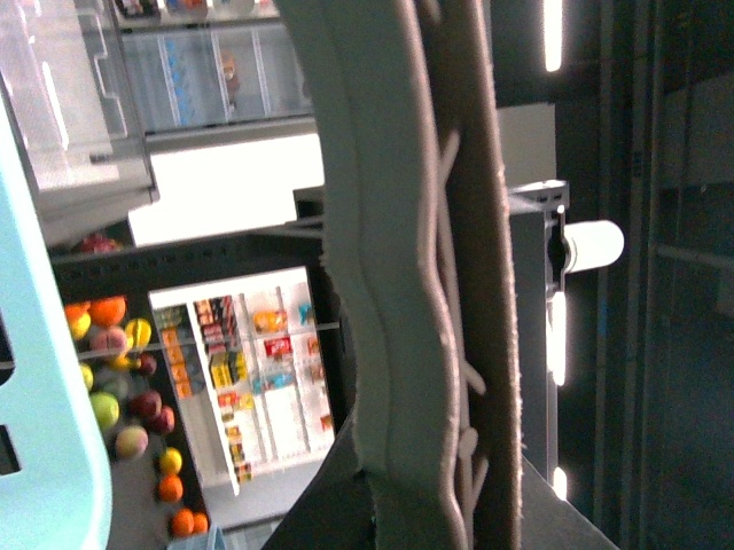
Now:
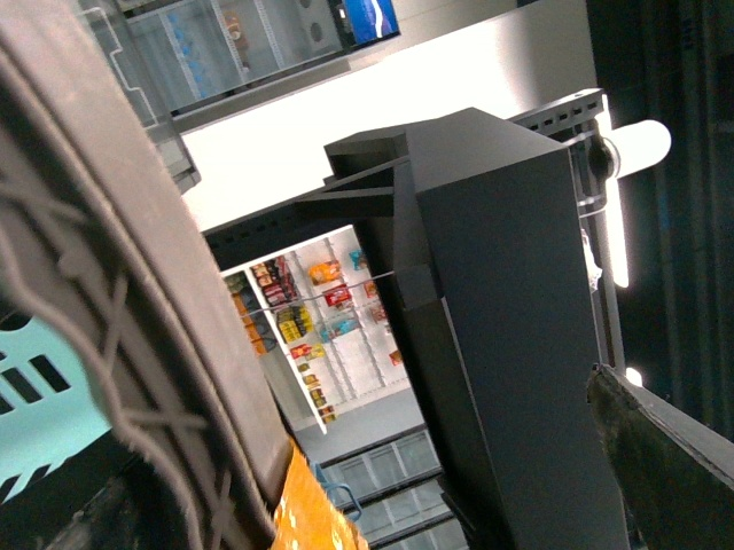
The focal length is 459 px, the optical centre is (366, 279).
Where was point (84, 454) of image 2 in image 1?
on the gripper
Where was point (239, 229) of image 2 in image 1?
[183, 250]
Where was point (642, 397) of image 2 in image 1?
on the gripper
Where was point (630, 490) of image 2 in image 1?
on the gripper
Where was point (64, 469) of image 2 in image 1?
on the gripper
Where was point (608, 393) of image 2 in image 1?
on the gripper
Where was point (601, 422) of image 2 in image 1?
on the gripper
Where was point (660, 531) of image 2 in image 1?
on the gripper
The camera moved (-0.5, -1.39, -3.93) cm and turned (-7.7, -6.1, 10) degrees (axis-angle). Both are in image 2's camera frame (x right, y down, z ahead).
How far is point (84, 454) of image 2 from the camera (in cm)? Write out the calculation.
In image 1: it moves with the camera, so can't triangulate
Estimated depth ≈ 7.0 cm
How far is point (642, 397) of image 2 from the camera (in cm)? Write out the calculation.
In image 1: it moves with the camera, so can't triangulate
Estimated depth ≈ 8.3 cm
